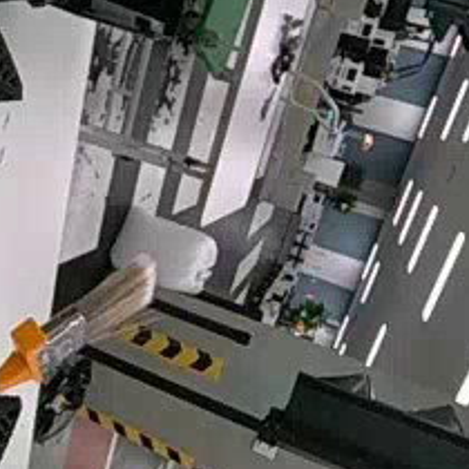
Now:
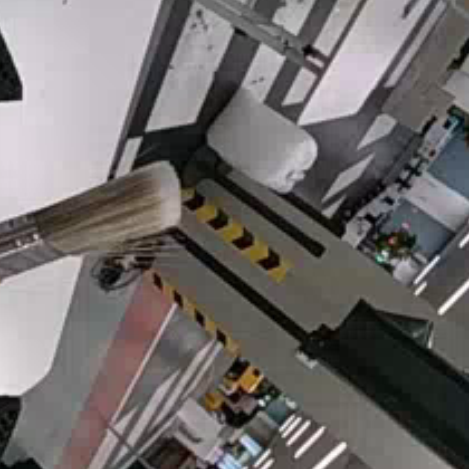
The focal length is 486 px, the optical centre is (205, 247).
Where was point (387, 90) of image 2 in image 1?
[259, 181]
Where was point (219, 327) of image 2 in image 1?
[169, 445]
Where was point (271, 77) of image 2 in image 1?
[157, 190]
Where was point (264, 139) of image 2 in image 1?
[166, 248]
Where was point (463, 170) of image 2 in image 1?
[342, 235]
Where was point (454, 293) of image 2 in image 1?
[373, 344]
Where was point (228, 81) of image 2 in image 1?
[120, 203]
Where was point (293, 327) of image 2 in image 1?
[245, 418]
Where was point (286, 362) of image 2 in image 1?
[246, 459]
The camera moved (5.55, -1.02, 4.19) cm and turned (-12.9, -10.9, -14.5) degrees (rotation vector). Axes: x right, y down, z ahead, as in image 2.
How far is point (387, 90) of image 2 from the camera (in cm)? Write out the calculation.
Match in image 1: (259, 181)
Lens distortion: small
Corrected for the turn = (259, 181) rotated by (12.9, 10.9, 14.5) degrees = (393, 89)
Parallax in x = 393 − 387 = 6 px, too small to triangulate
Depth by eye ≈ 577.6 cm
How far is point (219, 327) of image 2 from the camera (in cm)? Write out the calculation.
Match in image 1: (169, 445)
Lens distortion: small
Corrected for the turn = (169, 445) rotated by (12.9, 10.9, 14.5) degrees = (228, 324)
Parallax in x = 228 − 219 = 9 px, too small to triangulate
Depth by eye ≈ 296.8 cm
